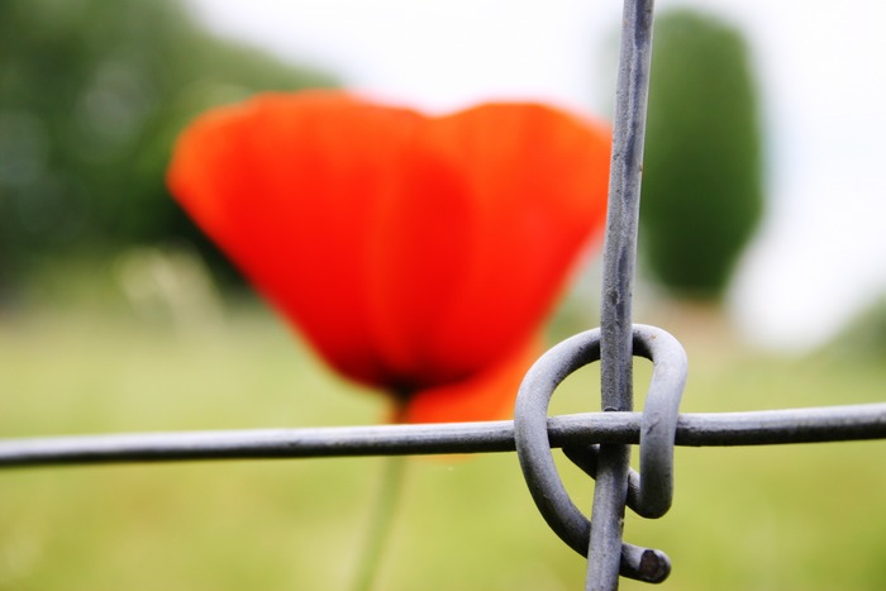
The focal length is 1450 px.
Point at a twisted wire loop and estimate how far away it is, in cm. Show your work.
Location: (585, 457)
Endpoints: (598, 330), (620, 573)
Size in pixels = sqrt((620 - 598)^2 + (573 - 330)^2) = 244 px
Actual size: about 2.7 cm
Depth = focal length * actual size / size in pixels = 1450 * 2.7 / 244 = 16.0 cm
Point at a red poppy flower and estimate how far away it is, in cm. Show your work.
Location: (400, 232)
Endpoints: (172, 167), (563, 277)
Size in pixels = sqrt((563 - 172)^2 + (277 - 167)^2) = 406 px
Actual size: about 6.4 cm
Depth = focal length * actual size / size in pixels = 1450 * 6.4 / 406 = 22.9 cm
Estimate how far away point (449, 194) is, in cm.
22.8
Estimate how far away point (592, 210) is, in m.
0.228
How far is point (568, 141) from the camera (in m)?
0.222
